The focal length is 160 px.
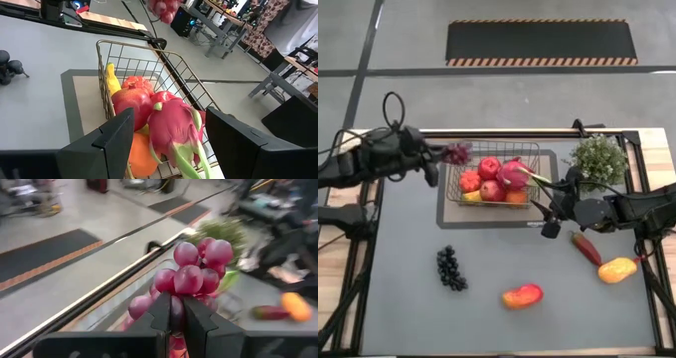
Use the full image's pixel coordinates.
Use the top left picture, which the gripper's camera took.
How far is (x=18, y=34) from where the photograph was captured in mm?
406

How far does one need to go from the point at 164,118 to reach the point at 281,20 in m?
4.523

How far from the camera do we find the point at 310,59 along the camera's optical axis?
231.6 cm

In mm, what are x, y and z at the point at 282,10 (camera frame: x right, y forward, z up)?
(2729, 3526, 1708)

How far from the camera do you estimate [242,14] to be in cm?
311.2

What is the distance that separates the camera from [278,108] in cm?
211.0

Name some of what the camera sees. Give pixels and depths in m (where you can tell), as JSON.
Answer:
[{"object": "yellow banana", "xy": [110, 80]}, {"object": "pink dragon fruit", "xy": [173, 126], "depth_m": 0.224}]

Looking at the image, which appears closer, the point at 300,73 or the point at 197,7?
the point at 300,73

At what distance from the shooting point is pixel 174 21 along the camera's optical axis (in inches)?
136.18

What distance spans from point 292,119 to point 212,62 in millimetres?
1571

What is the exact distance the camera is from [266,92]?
302.3 centimetres

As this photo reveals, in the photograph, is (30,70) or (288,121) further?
(288,121)

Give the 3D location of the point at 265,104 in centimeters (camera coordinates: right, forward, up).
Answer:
(183.1, 274.8, -29.6)

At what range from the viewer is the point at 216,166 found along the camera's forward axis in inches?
14.31

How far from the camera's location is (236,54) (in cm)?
425.5

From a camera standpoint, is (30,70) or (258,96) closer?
(30,70)

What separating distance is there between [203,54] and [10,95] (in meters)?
3.241

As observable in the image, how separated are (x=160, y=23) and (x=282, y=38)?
2743 mm
